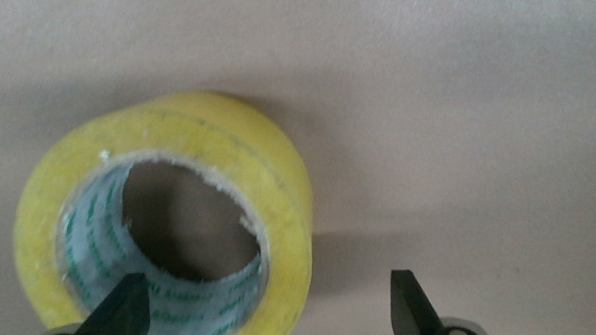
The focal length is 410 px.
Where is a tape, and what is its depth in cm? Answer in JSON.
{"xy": [215, 329], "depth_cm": 15.4}
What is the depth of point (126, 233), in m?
0.18
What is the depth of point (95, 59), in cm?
16.9
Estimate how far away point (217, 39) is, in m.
0.17
